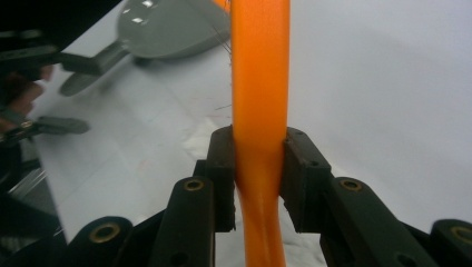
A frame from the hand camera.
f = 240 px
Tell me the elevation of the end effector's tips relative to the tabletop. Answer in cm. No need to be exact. 12
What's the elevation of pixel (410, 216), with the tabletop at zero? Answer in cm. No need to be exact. 0
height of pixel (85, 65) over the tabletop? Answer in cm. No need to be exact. 7
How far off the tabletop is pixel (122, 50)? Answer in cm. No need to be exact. 4
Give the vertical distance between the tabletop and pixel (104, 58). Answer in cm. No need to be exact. 5
